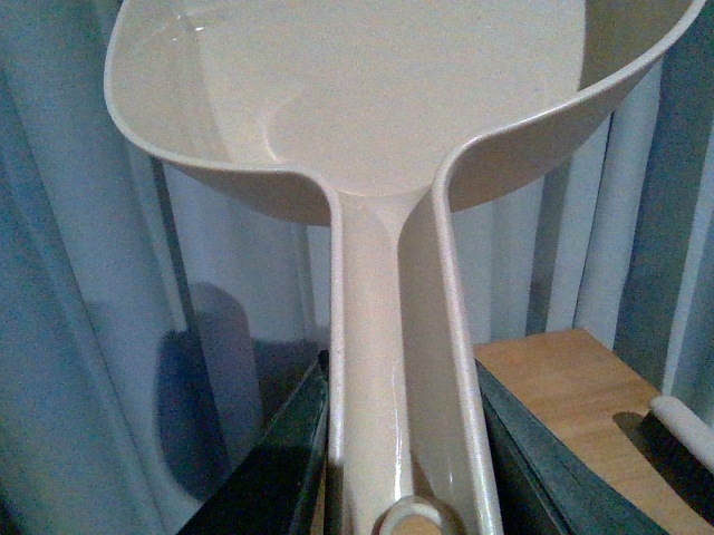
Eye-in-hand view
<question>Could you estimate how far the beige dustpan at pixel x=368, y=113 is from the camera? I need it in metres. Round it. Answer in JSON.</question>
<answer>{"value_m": 0.19}</answer>
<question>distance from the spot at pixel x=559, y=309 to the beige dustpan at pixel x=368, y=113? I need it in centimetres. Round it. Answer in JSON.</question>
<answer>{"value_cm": 66}</answer>
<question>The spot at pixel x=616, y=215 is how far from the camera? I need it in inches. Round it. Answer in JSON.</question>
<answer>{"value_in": 27}</answer>
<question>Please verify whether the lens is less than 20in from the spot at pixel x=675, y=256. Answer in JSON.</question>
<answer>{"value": false}</answer>
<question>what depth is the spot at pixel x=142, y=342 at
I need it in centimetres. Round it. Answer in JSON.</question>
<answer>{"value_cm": 61}</answer>
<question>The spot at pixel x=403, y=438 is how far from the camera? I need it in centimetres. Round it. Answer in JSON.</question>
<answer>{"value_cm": 9}</answer>
